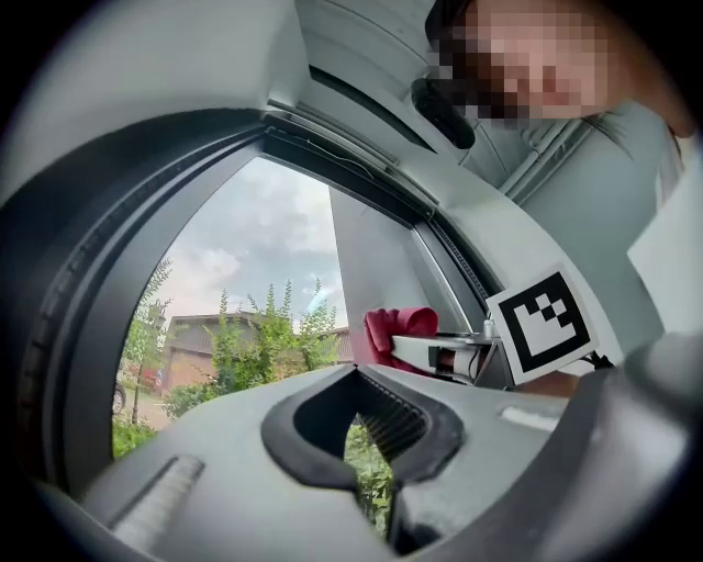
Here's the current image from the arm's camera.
The cloth located at (x=395, y=328) is less than 0.4 metres from camera, true? (Y/N)
Answer:
Y
Tell me the distance between the camera and point (x=449, y=144).
Answer:
approximately 1.03 metres
Point (x=266, y=156) — depth?
Answer:
approximately 0.39 metres
Please tell me the depth of point (x=375, y=262) as seen from the camera.
Answer:
approximately 1.03 metres
